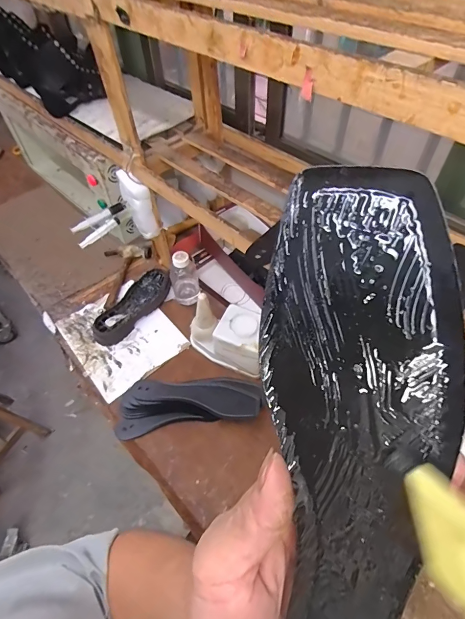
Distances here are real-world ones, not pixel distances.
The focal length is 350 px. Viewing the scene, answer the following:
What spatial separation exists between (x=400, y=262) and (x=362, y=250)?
14 mm

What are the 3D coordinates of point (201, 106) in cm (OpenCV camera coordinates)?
(-7.7, -50.3, 86.8)

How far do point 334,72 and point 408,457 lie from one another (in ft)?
1.165

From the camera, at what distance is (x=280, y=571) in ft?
0.523

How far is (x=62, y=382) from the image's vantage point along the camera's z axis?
1.589 metres

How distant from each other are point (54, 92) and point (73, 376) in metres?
1.138

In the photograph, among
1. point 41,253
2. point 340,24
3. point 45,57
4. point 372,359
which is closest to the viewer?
point 372,359

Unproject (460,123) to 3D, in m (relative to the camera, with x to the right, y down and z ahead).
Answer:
(0.189, -0.154, 0.290)

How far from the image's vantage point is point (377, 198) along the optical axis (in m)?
0.136

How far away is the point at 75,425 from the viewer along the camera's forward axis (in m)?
1.526

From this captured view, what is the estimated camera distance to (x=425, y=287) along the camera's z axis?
131mm

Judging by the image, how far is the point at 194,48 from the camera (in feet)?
1.497

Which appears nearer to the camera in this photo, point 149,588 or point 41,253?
point 149,588

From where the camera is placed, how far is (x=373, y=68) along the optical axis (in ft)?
1.034

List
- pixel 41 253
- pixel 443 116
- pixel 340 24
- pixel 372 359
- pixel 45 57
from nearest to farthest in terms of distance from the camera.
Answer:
pixel 372 359, pixel 443 116, pixel 340 24, pixel 45 57, pixel 41 253

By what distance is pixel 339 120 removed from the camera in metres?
0.855

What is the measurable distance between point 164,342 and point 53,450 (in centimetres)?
97.2

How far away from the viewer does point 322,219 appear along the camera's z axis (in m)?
0.142

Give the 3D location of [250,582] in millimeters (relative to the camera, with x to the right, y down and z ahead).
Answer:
(8, 116, 149)

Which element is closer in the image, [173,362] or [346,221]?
[346,221]

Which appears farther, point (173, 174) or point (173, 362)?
point (173, 174)

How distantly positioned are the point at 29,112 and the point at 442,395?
1366mm

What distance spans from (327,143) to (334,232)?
888mm
